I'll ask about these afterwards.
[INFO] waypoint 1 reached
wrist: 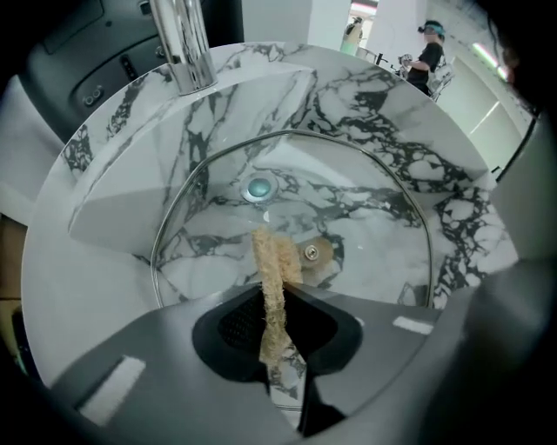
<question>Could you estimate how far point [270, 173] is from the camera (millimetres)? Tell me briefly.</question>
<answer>The camera is 210 mm from point [270, 173].</answer>
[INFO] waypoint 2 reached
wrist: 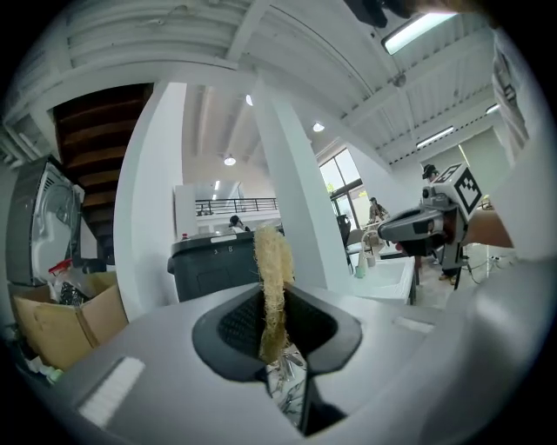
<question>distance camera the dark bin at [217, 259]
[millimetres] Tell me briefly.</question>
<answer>Its depth is about 625 mm.</answer>
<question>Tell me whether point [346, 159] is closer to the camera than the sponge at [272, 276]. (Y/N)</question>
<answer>N</answer>
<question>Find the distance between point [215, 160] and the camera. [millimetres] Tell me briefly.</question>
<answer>It's about 4367 mm away.</answer>
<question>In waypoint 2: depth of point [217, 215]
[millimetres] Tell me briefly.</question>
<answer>5895 mm from the camera.</answer>
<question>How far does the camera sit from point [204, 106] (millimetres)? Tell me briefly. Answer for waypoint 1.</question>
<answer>Roughly 91 mm.</answer>
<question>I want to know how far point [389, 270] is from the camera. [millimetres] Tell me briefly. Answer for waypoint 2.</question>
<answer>839 mm from the camera.</answer>
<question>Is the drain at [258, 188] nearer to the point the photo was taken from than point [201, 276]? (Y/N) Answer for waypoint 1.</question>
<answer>N</answer>
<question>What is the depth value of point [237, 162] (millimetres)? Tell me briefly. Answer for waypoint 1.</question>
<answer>Point [237, 162] sits about 183 mm away.</answer>
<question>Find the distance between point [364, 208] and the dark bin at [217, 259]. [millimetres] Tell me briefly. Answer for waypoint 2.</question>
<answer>They're about 6015 mm apart.</answer>
